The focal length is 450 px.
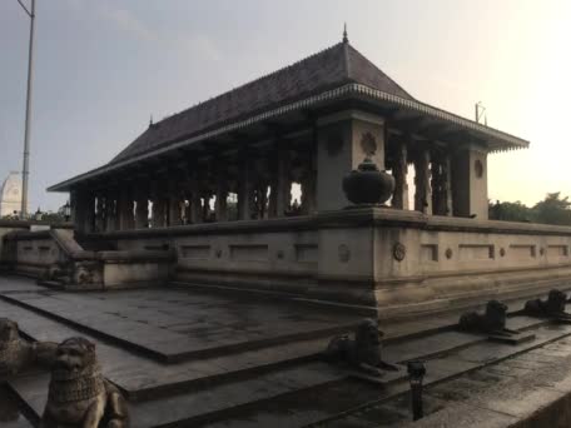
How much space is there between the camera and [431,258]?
9807 mm

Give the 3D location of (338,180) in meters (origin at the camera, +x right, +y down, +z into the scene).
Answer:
(1.98, -1.23, 16.60)

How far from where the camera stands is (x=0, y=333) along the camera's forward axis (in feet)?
16.8

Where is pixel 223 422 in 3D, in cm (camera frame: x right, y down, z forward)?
(-52, 177, 390)

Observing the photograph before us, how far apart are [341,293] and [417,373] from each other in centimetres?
466

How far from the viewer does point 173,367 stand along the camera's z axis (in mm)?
4920

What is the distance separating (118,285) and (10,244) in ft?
36.5

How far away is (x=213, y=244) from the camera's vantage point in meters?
12.7

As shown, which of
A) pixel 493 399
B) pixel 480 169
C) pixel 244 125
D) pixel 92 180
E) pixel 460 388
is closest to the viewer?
pixel 493 399

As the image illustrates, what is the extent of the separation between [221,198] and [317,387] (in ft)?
62.8

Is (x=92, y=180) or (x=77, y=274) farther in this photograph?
(x=92, y=180)

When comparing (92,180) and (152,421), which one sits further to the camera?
(92,180)

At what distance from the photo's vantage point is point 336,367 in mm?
5271

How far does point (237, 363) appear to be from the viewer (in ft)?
16.7

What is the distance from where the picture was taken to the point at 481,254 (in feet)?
37.2

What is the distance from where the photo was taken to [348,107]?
15.9 meters

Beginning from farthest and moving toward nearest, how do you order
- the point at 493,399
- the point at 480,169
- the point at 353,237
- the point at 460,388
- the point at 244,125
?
1. the point at 480,169
2. the point at 244,125
3. the point at 353,237
4. the point at 460,388
5. the point at 493,399

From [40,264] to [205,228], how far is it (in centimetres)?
877

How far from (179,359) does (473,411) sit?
10.8 ft

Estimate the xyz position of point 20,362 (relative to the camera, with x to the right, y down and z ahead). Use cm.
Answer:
(-277, 156, 496)

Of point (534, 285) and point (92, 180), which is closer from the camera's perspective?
point (534, 285)

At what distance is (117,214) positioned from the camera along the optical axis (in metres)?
31.9

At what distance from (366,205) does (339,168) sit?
27.6 ft
